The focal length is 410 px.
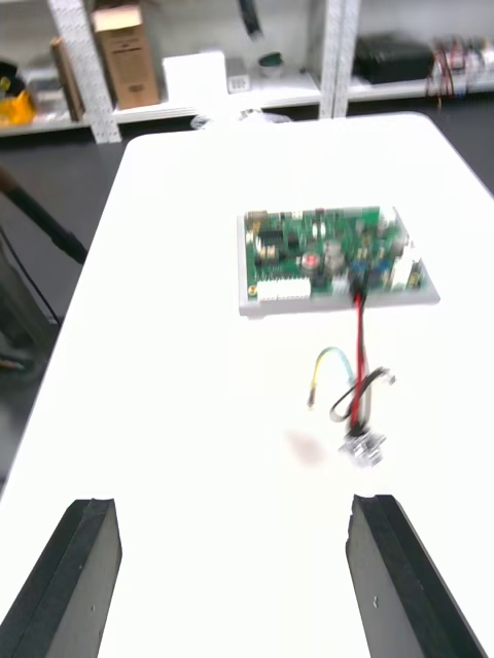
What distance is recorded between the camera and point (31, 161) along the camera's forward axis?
8.048ft

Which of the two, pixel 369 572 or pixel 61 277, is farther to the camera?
pixel 61 277

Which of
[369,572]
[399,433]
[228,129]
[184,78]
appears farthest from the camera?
[184,78]

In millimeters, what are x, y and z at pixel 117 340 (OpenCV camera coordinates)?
(-179, 19, 577)

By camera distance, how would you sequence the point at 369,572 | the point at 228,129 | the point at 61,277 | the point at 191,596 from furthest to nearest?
the point at 61,277, the point at 228,129, the point at 191,596, the point at 369,572

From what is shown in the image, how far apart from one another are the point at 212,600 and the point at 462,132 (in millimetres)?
2753

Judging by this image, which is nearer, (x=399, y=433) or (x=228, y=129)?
(x=399, y=433)

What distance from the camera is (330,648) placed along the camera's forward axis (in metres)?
0.334

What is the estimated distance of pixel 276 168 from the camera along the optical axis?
88.4cm

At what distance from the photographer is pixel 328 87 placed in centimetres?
247.2

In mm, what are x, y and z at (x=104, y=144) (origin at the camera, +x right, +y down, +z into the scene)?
(-887, -1171, 2559)

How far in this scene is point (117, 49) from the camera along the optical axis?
2213 mm

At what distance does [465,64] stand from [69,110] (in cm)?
241.5

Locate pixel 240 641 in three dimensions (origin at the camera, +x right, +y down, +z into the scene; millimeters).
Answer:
(-3, 269, 341)

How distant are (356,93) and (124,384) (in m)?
2.660

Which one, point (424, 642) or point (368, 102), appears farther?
point (368, 102)

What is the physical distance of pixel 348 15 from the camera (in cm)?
221.4

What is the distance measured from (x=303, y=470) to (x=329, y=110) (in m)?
2.684

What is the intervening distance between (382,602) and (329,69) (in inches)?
112.47

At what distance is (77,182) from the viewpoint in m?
2.241

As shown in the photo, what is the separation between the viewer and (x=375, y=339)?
55.0 centimetres

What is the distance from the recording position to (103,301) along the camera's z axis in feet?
2.077

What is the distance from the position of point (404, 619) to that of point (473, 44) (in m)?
3.367
